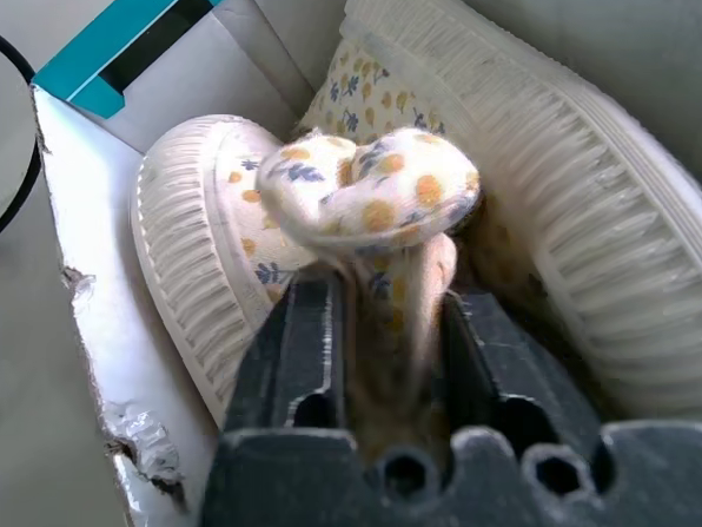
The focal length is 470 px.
Question: What's the distance to the shoes at column 375, row 201 from the camera position? A rough figure will do. Answer in a sentence.
Answer: Its depth is about 75mm.

Question: Depth check: which is nearer the camera, the surface at column 132, row 290 or the surface at column 249, row 32? Answer in a sentence.
Answer: The surface at column 132, row 290 is closest.

Question: Is the gap between the camera and the surface at column 174, row 169 smaller than 51mm?
Answer: Nope.

Question: Which one is more distant from the lens: the surface at column 242, row 409 or the surface at column 67, row 54? Answer in a sentence.
Answer: The surface at column 67, row 54 is more distant.

Question: What depth does the camera see the surface at column 169, row 245 at? A rough figure will do. Tell me briefly.
Answer: 110mm, roughly.

Question: How far does the camera sit from the surface at column 419, row 101? A rough figure will do. Answer in a sentence.
Answer: It's about 116mm away.

